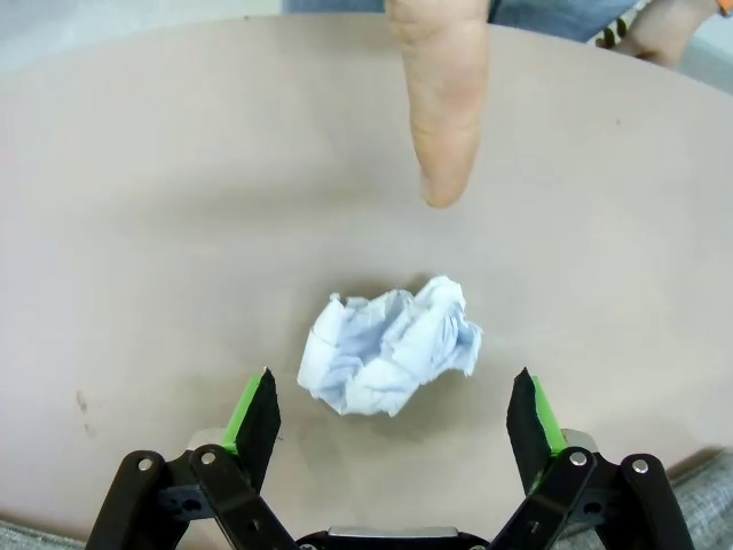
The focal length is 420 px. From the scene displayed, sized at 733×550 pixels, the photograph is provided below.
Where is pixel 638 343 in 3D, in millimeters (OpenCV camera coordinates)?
(180, 38, 225)

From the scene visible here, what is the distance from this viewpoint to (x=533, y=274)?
0.203 meters

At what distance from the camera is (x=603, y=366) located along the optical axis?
0.216m

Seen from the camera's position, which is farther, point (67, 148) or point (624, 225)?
point (624, 225)

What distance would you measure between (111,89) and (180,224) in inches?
2.98

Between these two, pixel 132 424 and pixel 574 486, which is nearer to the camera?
pixel 574 486

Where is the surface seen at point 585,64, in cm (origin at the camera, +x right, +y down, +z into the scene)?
(14.9, -14.4, 21.8)

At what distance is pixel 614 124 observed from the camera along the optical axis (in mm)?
223

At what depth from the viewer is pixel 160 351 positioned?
160 mm

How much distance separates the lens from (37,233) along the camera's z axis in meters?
0.146

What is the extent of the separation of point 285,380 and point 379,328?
0.158ft

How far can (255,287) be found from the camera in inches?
6.70

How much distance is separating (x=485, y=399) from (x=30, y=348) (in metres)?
0.218

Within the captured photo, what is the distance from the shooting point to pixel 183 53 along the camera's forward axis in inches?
6.38

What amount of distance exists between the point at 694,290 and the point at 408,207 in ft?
0.799

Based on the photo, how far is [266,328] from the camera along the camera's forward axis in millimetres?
171

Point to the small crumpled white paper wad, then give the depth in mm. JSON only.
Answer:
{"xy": [389, 350], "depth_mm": 153}
